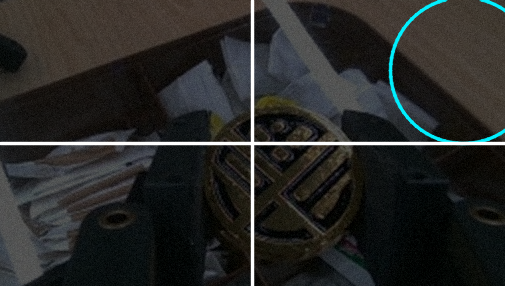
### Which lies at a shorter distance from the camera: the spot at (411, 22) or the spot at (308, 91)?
The spot at (308, 91), I think.

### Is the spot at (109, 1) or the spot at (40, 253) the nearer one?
The closer one is the spot at (40, 253).

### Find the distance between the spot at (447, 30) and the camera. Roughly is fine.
It's 34 cm away.

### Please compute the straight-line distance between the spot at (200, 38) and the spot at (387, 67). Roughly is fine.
11 cm or so.

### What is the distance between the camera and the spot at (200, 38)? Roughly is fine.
24 cm from the camera.

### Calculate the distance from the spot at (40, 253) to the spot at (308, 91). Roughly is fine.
About 15 cm.

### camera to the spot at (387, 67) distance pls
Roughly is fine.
I'd estimate 24 cm.

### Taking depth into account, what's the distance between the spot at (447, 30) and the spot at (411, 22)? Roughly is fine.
Straight line: 3 cm.

